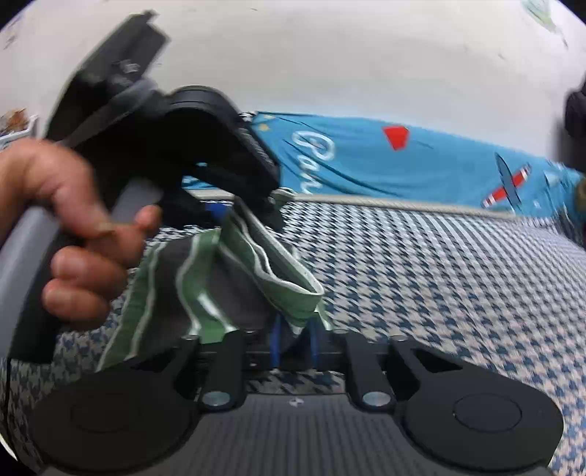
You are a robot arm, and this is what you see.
Operator: Which of the spot at pixel (x=450, y=369) or the spot at pixel (x=486, y=153) is the shorter distance from the camera? Answer in a sentence.
Robot: Between the spot at pixel (x=450, y=369) and the spot at pixel (x=486, y=153), the one closer to the camera is the spot at pixel (x=450, y=369).
Operator: Give me the depth of the spot at pixel (x=401, y=124). Answer in a sentence.
Robot: The camera's distance to the spot at pixel (x=401, y=124) comes out to 20.3 inches.
Operator: Distance from camera to the spot at pixel (x=435, y=166): does it exceed 40 inches? Reply YES or NO.
Robot: NO
Operator: Estimate how far from the lens the spot at pixel (x=335, y=29) is. Answer in a sentence.
Robot: The spot at pixel (x=335, y=29) appears at a camera distance of 18.5 inches.
Operator: Can you tell how far the spot at pixel (x=299, y=175) is from the camera? Answer in a sentence.
Robot: Seen from the camera, the spot at pixel (x=299, y=175) lies at a depth of 20.9 inches.
Operator: What depth does the camera see the spot at pixel (x=442, y=296) at? Answer in a sentence.
Robot: The camera is separated from the spot at pixel (x=442, y=296) by 10.7 inches.
